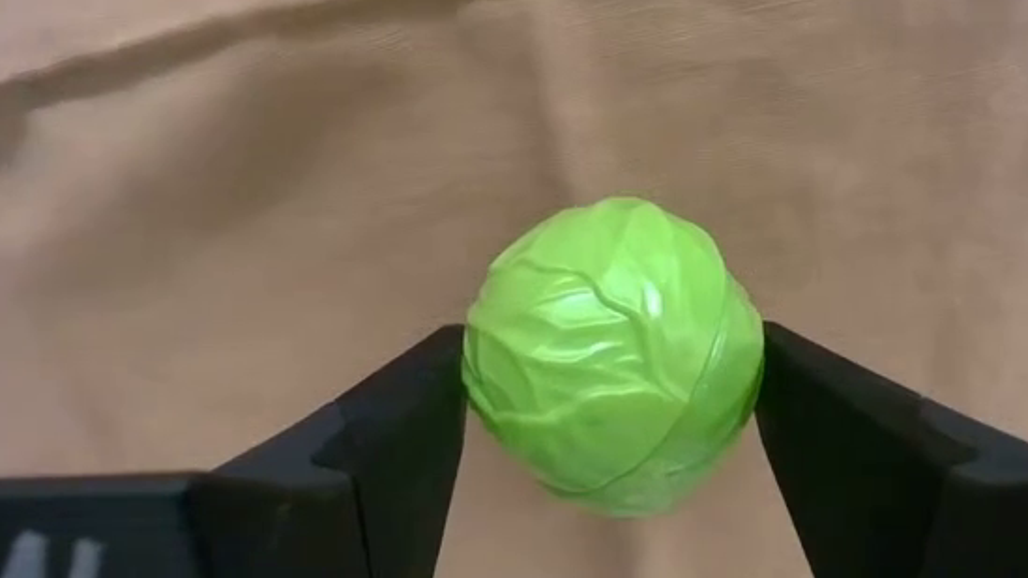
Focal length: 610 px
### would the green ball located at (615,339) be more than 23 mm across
Yep.

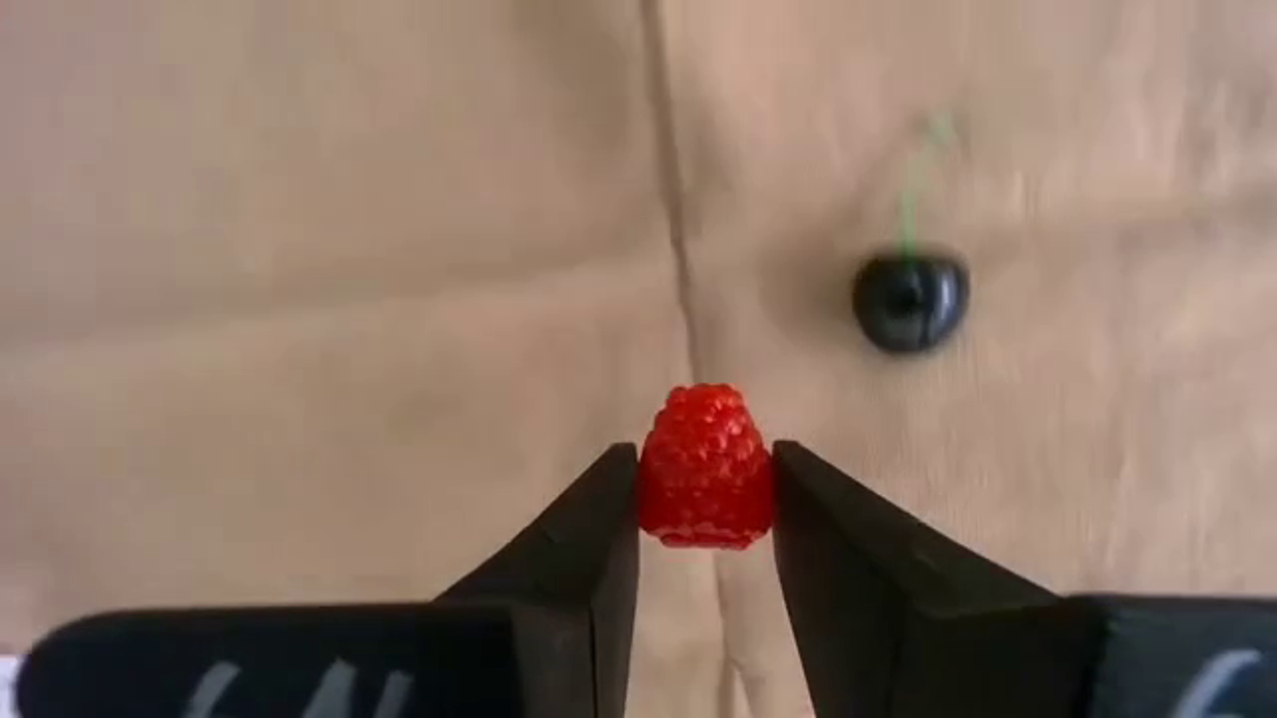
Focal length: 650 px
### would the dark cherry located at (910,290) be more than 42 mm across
Nope.

